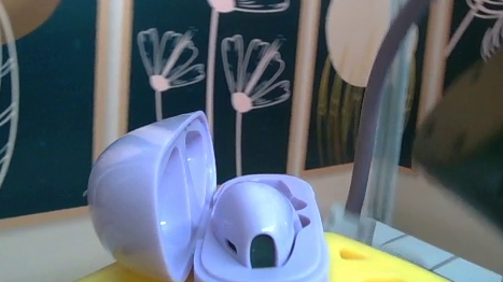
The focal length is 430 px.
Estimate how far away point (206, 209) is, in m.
0.081
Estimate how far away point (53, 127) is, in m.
0.523
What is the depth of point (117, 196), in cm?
6.3
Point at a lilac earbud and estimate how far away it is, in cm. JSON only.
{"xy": [254, 220], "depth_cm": 6.7}
